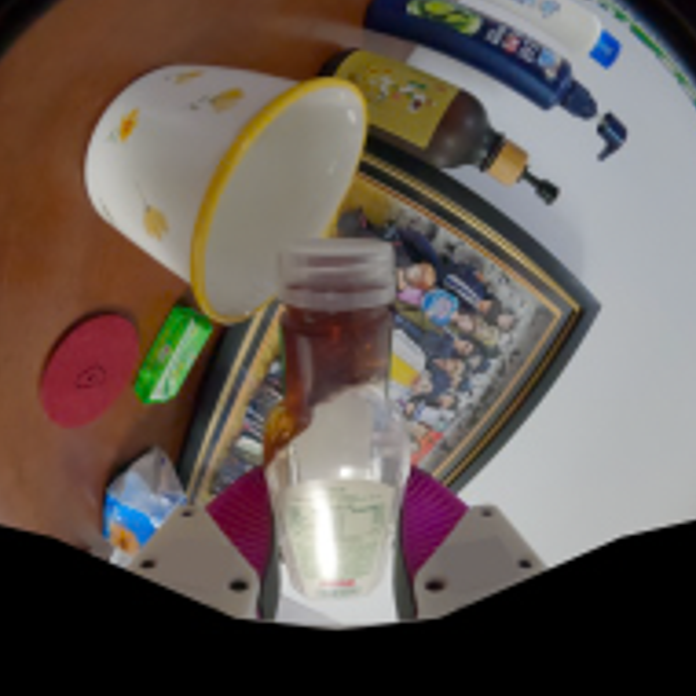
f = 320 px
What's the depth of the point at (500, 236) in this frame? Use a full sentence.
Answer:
The point at (500, 236) has a depth from the camera of 26.0 centimeters.
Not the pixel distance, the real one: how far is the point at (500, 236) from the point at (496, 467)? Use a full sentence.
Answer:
The vector from the point at (500, 236) to the point at (496, 467) has a length of 32.7 centimeters.
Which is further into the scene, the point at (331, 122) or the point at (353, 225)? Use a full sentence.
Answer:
Comparing the point at (331, 122) with the point at (353, 225), the object at greater depth is the point at (353, 225).
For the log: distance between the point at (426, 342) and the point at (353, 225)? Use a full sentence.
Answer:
The point at (426, 342) and the point at (353, 225) are 13.7 centimeters apart.
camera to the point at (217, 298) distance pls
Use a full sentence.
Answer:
The depth of the point at (217, 298) is 10.0 centimeters.
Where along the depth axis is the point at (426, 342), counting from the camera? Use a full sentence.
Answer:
The point at (426, 342) is at a depth of 32.0 centimeters.
